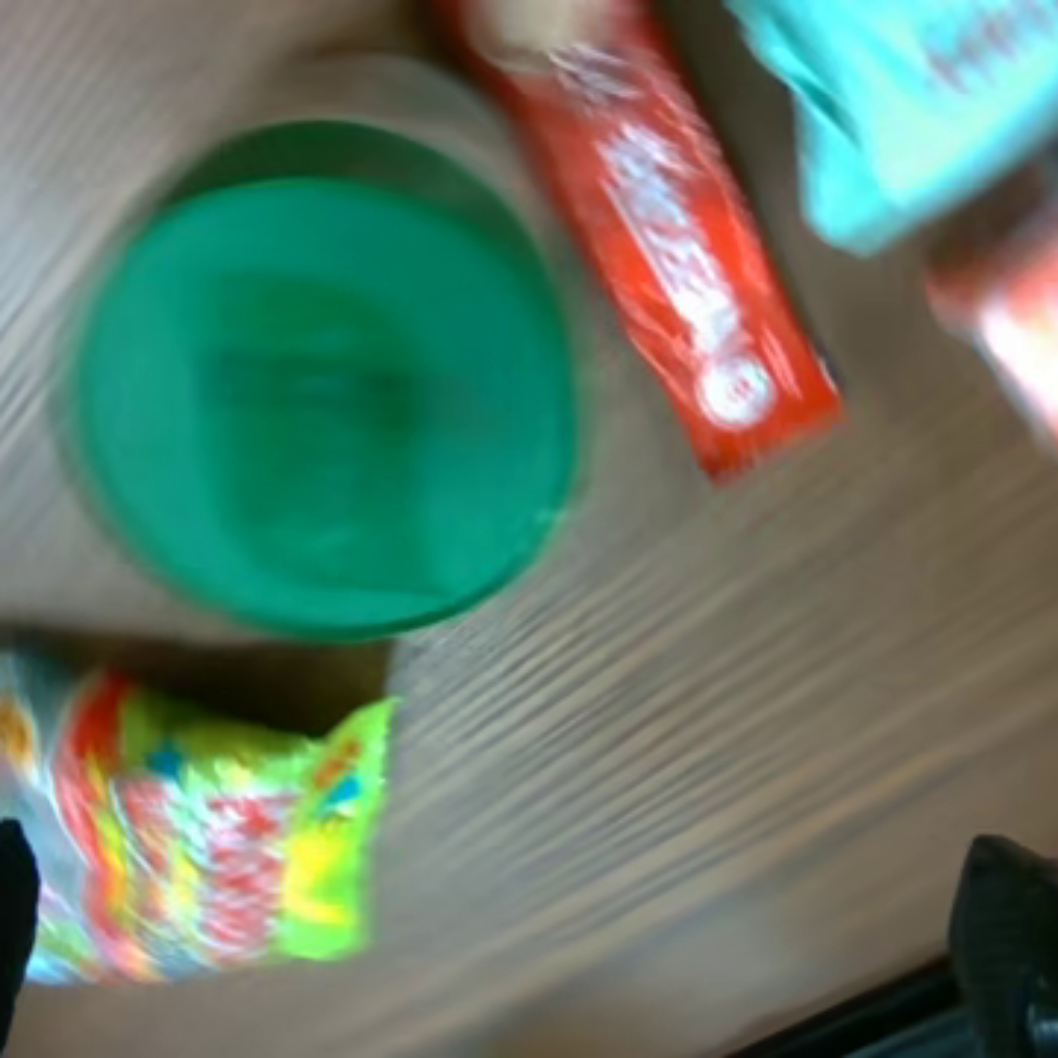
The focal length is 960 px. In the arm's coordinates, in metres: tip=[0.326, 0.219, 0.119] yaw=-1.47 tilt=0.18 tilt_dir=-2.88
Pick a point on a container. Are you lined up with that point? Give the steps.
Container: pixel (395, 304)
Going straight down, the gripper lands at: (480, 357)
Gap right in the image ~ -0.016 m
Gap up in the image ~ 0.012 m
Image right, in the arm's axes = (cos(yaw), sin(yaw)) = (cos(-1.47), sin(-1.47)) = (0.101, -0.995)
Image up, in the arm's axes = (-sin(yaw), cos(yaw)) = (0.995, 0.101)
Move = gap right * image right + gap up * image up = -0.016 * (0.101, -0.995) + 0.012 * (0.995, 0.101) = (0.010, 0.017) m
Target = tip + move = (0.326, 0.219) + (0.010, 0.017) = (0.336, 0.236) m
Distance to move = sqrt(0.010**2 + 0.017**2) = 0.01972 m
Lined up (within 0.02 m)? 0.01972 < 0.02, so yes
